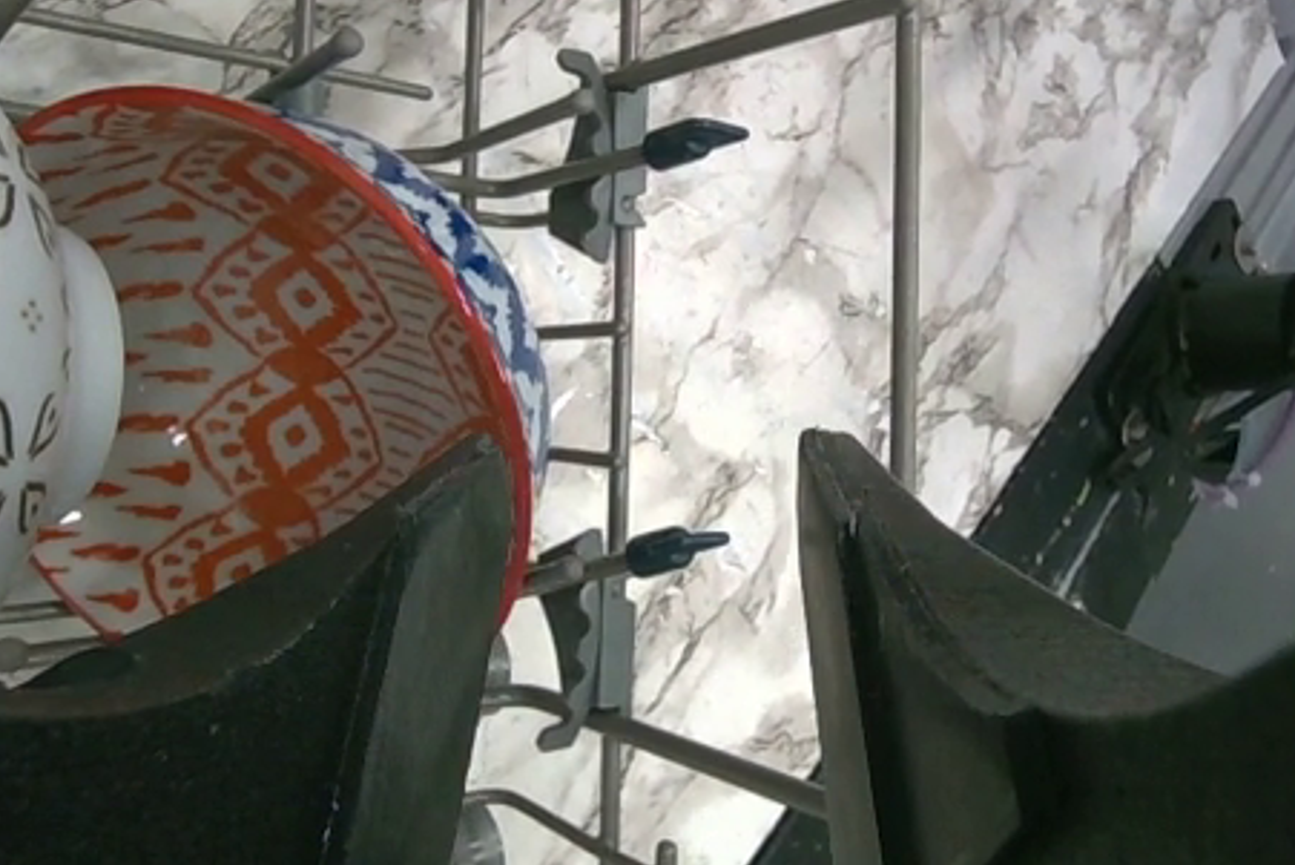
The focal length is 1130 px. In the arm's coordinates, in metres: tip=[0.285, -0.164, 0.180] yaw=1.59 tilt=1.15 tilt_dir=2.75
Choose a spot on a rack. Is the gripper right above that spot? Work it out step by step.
Rack: at (590, 696)
Going straight down, the gripper lands at: (293, 457)
Gap right in the image ~ 0.058 m
Gap up in the image ~ -0.053 m
Image right, in the arm's axes = (cos(yaw), sin(yaw)) = (cos(1.59), sin(1.59)) = (-0.019, 1.000)
Image up, in the arm's axes = (-sin(yaw), cos(yaw)) = (-1.000, -0.019)
Move = gap right * image right + gap up * image up = 0.058 * (-0.019, 1.000) + (-0.053) * (-1.000, -0.019) = (0.052, 0.059) m
New position = tip + move = (0.285, -0.164) + (0.052, 0.059) = (0.337, -0.105) m
Distance to move = sqrt(0.052**2 + 0.059**2) = 0.079 m
Lined up (within 0.02 m)? 0.079 >= 0.02, so no
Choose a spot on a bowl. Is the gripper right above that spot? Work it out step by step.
Bowl: at (328, 329)
Going straight down, the gripper lands at: (293, 457)
Gap right in the image ~ 0.000 m
Gap up in the image ~ 0.025 m
Image right, in the arm's axes = (cos(yaw), sin(yaw)) = (cos(1.59), sin(1.59)) = (-0.019, 1.000)
Image up, in the arm's axes = (-sin(yaw), cos(yaw)) = (-1.000, -0.019)
Move = gap right * image right + gap up * image up = 0.000 * (-0.019, 1.000) + 0.025 * (-1.000, -0.019) = (-0.025, 0.000) m
New position = tip + move = (0.285, -0.164) + (-0.025, 0.000) = (0.260, -0.164) m
Distance to move = sqrt((-0.025)**2 + 0.000**2) = 0.025 m
Lined up (within 0.02 m)? 0.025 >= 0.02, so no
